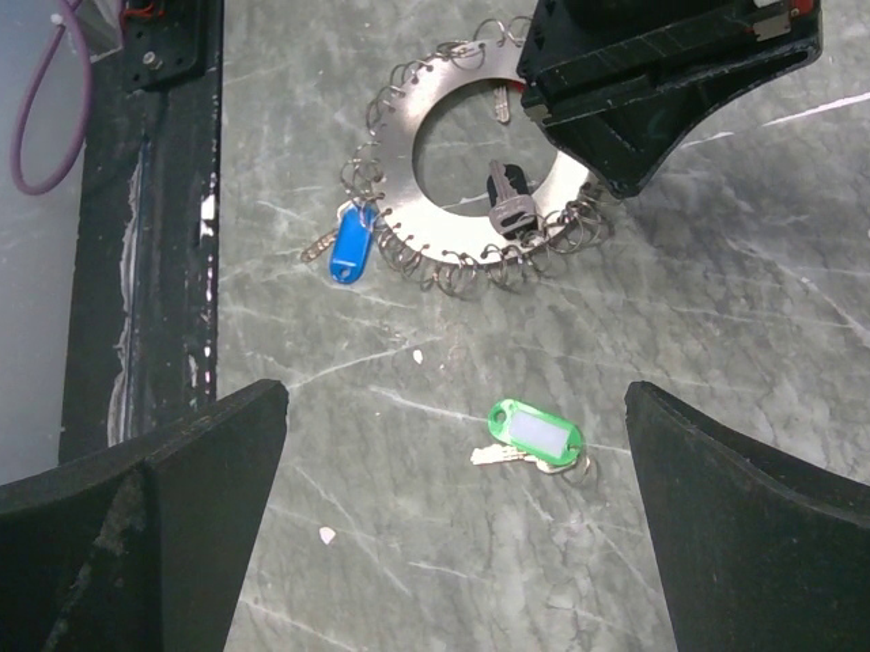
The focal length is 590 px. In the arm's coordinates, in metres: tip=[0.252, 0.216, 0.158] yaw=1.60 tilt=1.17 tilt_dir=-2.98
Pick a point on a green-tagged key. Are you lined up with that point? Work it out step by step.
Green-tagged key: at (545, 435)
Where the gripper would land if it went straight down: (555, 442)
Offset right in the picture ≈ -0.005 m
Offset up in the picture ≈ 0.004 m
Picture right, in the arm's axes = (cos(yaw), sin(yaw)) = (cos(1.60), sin(1.60)) = (-0.029, 1.000)
Picture up, in the arm's axes = (-sin(yaw), cos(yaw)) = (-1.000, -0.029)
Move = offset right × picture right + offset up × picture up = -0.005 × (-0.029, 1.000) + 0.004 × (-1.000, -0.029) = (-0.004, -0.005) m
New position = tip + move = (0.252, 0.216) + (-0.004, -0.005) = (0.248, 0.211) m
Distance to move = √((-0.004)² + (-0.005)²) = 0.006 m
Lined up (within 0.02 m)? 0.006 < 0.02, so yes
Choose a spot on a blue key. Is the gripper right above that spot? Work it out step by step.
Blue key: at (356, 220)
Where the gripper would land if it went straight down: (555, 442)
Offset right in the picture ≈ -0.114 m
Offset up in the picture ≈ 0.133 m
Picture right, in the arm's axes = (cos(yaw), sin(yaw)) = (cos(1.60), sin(1.60)) = (-0.029, 1.000)
Picture up, in the arm's axes = (-sin(yaw), cos(yaw)) = (-1.000, -0.029)
Move = offset right × picture right + offset up × picture up = -0.114 × (-0.029, 1.000) + 0.133 × (-1.000, -0.029) = (-0.130, -0.118) m
New position = tip + move = (0.252, 0.216) + (-0.130, -0.118) = (0.122, 0.098) m
Distance to move = √((-0.130)² + (-0.118)²) = 0.176 m
Lined up (within 0.02 m)? 0.176 ≥ 0.02, so no
